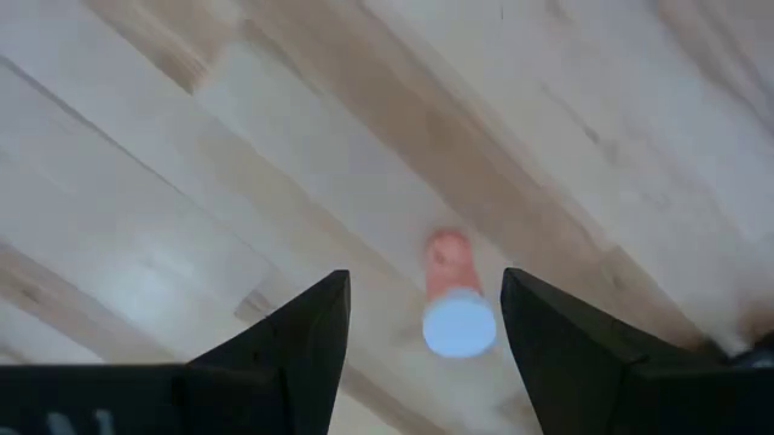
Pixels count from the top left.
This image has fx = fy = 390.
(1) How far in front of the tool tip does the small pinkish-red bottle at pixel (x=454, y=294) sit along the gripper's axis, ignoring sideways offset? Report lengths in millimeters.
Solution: Approx. 28 millimeters.
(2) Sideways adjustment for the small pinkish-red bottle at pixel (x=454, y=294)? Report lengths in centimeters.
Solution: 1.2 centimeters right.
